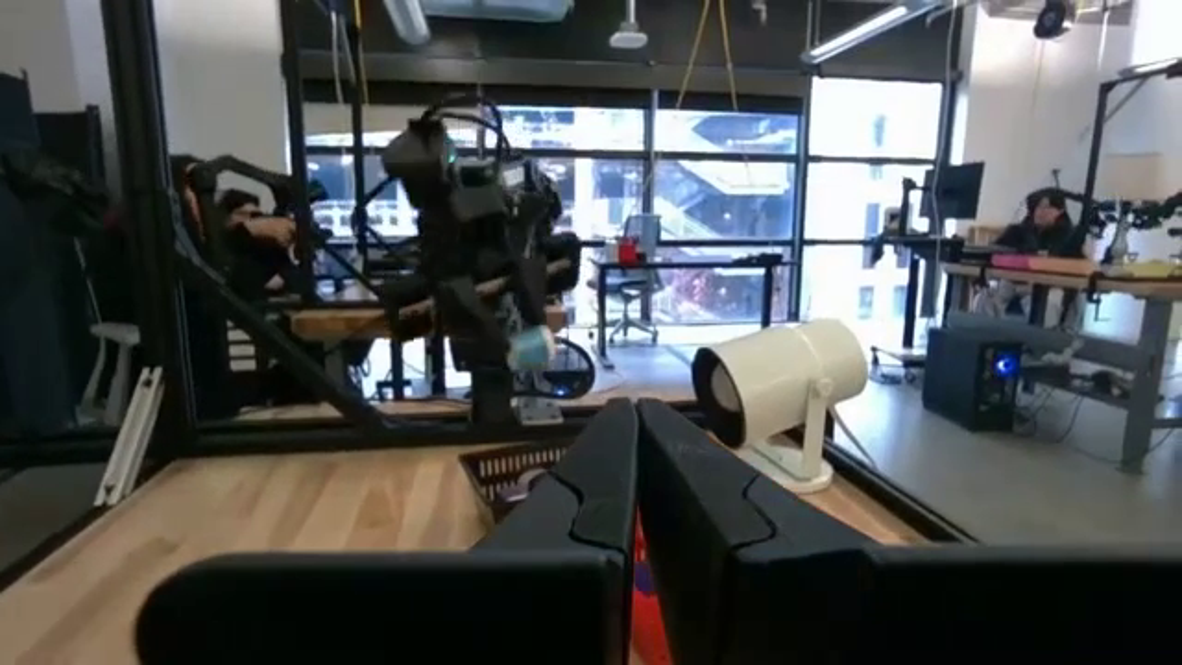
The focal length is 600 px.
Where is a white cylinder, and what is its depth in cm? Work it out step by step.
Position in the image: (758, 372)
Endpoints: (701, 403), (863, 353)
Size in pixels = √((863 − 701)² + (403 − 353)²) = 170 px
Physical size ≈ 17.1 cm
Distance = focal length × physical size ÷ size in pixels = 600 × 17.1 ÷ 170 = 60.4 cm
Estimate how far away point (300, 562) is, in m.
0.035
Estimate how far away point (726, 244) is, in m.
4.465
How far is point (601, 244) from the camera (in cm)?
427.8
